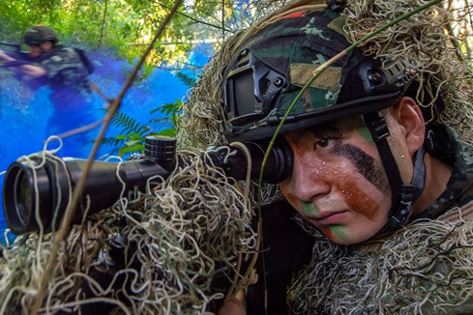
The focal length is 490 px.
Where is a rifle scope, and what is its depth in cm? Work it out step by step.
Position in the image: (112, 180)
Edges: (2, 197), (289, 151)
Size in pixels = √((289 - 2)² + (197 - 151)²) = 291 px
Actual size ≈ 24.7 cm
Depth = focal length · actual size / size in pixels = 490 · 24.7 / 291 = 41.6 cm
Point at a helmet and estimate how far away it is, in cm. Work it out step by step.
Position in the image: (322, 98)
Edges: (245, 42), (425, 169)
Size in pixels = √((425 - 245)² + (169 - 42)²) = 220 px
Actual size ≈ 26.1 cm
Depth = focal length · actual size / size in pixels = 490 · 26.1 / 220 = 58.1 cm
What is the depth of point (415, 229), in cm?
57.9
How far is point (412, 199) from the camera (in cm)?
58.2
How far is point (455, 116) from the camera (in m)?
0.67
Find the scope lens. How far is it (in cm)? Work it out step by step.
Position in the image: (17, 198)
Edges: (15, 162), (19, 233)
Size in pixels = √((19 - 15)² + (233 - 162)²) = 71 px
Actual size ≈ 5.8 cm
Depth = focal length · actual size / size in pixels = 490 · 5.8 / 71 = 40.0 cm
